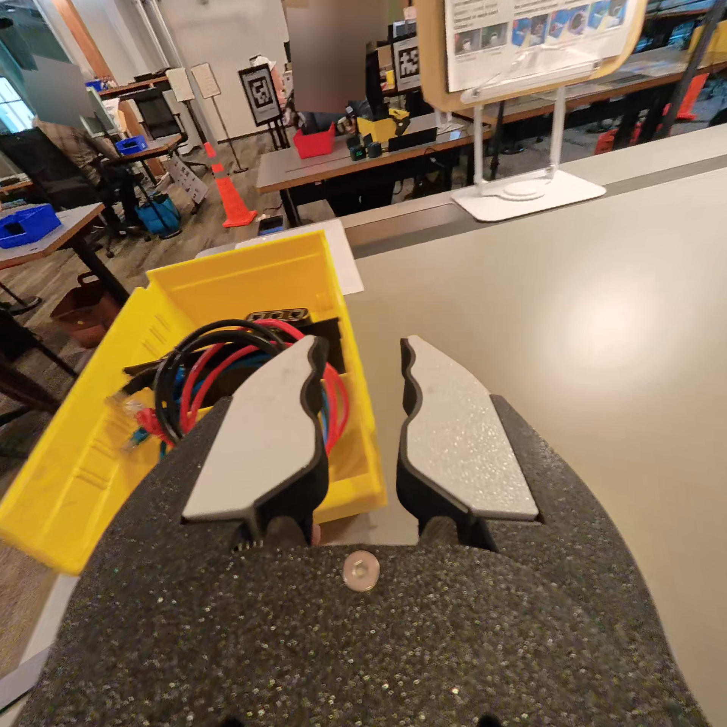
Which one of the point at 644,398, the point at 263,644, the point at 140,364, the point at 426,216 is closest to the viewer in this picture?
the point at 263,644

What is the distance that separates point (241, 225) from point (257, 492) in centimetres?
363.4

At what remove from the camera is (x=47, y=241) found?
5.187ft

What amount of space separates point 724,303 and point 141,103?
6266 mm

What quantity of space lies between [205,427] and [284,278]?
333 mm

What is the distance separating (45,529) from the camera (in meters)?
0.180

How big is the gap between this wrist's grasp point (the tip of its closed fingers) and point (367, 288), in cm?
31.5

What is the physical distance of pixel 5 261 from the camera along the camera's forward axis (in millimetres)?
1468

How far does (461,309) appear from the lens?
0.379m

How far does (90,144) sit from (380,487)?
4147mm

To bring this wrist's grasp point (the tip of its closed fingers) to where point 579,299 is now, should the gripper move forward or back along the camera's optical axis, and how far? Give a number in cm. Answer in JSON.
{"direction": "forward", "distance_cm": 21.4}

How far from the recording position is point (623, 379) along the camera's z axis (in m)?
0.277

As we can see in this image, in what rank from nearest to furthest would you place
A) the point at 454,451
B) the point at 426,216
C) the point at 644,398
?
1. the point at 454,451
2. the point at 644,398
3. the point at 426,216

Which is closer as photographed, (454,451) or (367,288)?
(454,451)

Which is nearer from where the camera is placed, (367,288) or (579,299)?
(579,299)

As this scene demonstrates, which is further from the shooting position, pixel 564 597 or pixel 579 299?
pixel 579 299

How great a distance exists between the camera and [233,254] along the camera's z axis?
0.357m

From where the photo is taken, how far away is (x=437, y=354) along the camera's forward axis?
11.2cm

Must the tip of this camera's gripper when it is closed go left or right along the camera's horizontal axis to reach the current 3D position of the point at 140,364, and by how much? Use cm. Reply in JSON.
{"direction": "left", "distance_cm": 21.4}

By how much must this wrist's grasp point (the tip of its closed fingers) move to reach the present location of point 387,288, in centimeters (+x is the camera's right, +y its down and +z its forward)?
(3.5, -9.6, 29.2)

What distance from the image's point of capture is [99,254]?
322.9cm

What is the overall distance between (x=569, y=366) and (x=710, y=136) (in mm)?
759

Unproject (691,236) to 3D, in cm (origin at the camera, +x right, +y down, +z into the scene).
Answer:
(43.4, -16.8, 40.4)

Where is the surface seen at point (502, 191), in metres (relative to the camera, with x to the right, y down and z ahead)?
(0.264, -0.327, 0.580)

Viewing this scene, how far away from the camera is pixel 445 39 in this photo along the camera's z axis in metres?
0.456

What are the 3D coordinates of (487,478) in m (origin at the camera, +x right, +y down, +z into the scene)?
(0.028, 0.026, 0.069)
